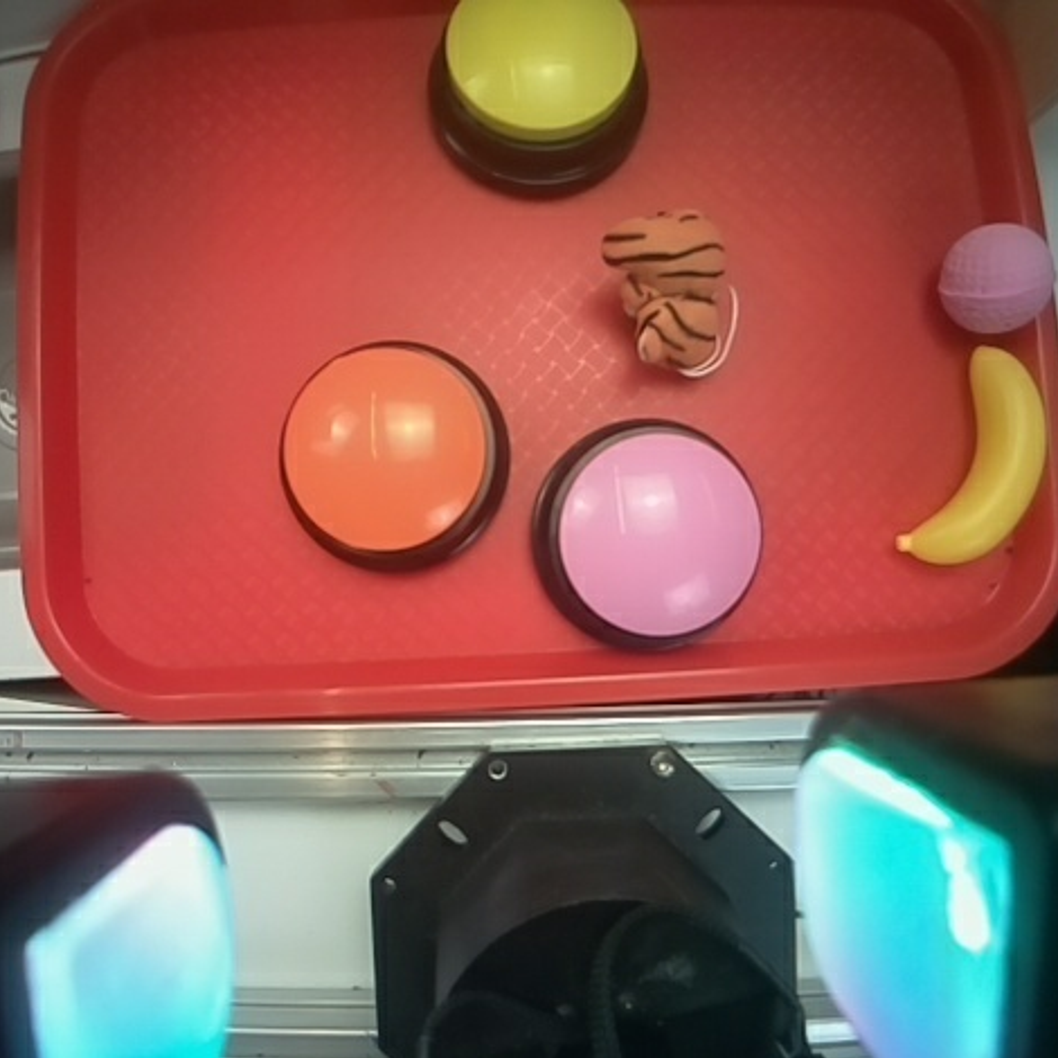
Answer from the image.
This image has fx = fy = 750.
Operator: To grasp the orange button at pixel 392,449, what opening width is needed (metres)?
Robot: About 0.080 metres.
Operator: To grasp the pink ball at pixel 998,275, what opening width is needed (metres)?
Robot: About 0.040 metres.
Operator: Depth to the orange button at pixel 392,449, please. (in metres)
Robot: About 0.260 metres.
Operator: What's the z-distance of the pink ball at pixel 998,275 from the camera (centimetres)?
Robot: About 25.9 centimetres.
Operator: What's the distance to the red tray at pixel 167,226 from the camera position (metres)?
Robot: About 0.293 metres.
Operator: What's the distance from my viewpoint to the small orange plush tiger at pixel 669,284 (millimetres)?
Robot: About 256 millimetres.
